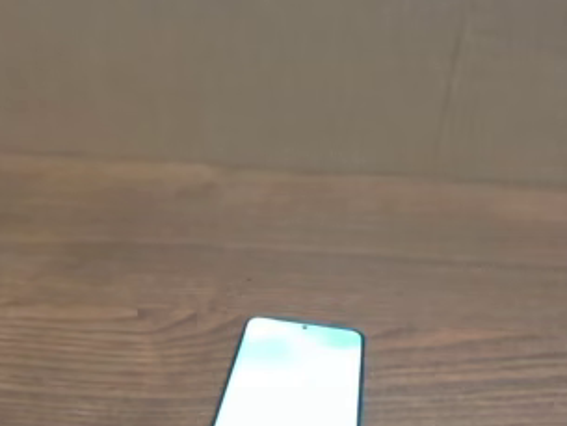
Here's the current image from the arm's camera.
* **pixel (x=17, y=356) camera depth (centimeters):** 34.7
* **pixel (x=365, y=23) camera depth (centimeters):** 56.2
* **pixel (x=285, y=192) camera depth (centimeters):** 57.3
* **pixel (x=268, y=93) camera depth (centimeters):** 58.8
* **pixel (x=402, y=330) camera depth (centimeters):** 39.8
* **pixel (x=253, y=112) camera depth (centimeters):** 59.5
